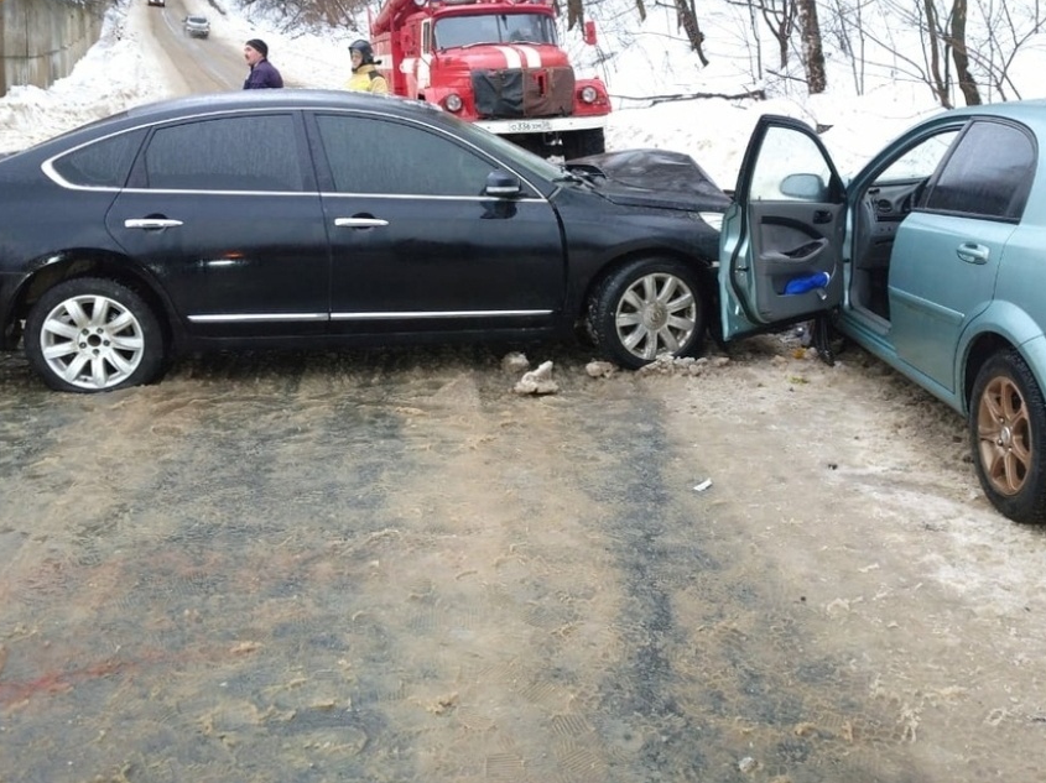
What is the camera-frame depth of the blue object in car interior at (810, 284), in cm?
559.0
